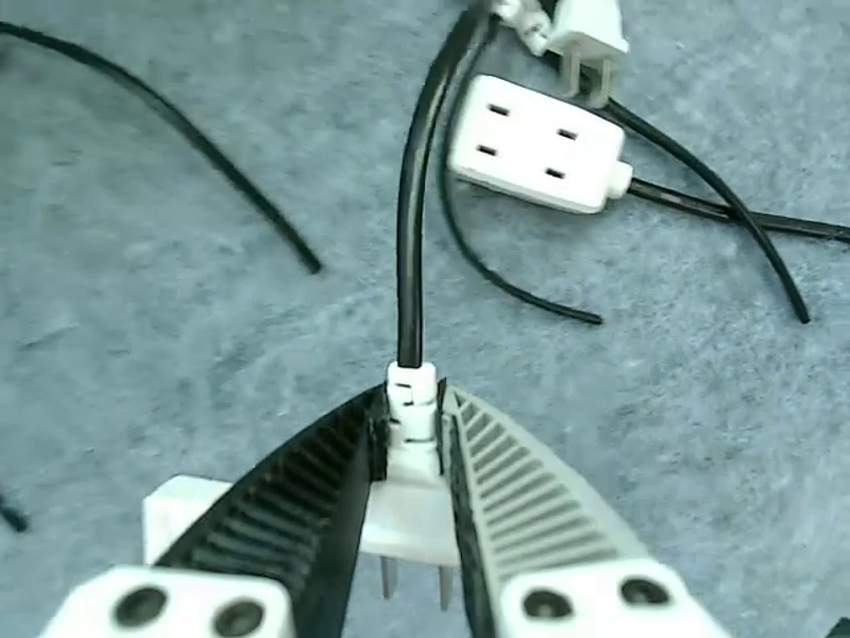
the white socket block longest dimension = 58 mm
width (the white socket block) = 31 mm
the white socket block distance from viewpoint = 182 mm
